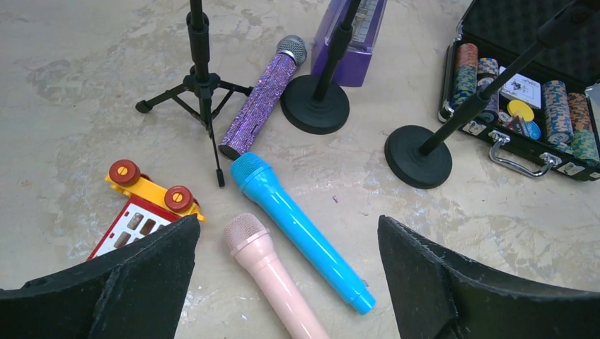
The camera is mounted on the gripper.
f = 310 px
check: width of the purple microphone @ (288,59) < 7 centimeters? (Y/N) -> Y
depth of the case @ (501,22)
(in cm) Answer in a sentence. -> The case @ (501,22) is at a depth of 58.2 centimeters.
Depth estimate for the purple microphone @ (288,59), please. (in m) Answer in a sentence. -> From where the picture was taken, the purple microphone @ (288,59) is about 0.461 meters away.
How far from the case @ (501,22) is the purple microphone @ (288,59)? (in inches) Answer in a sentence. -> Going straight from the purple microphone @ (288,59) to the case @ (501,22) covers 17.3 inches.
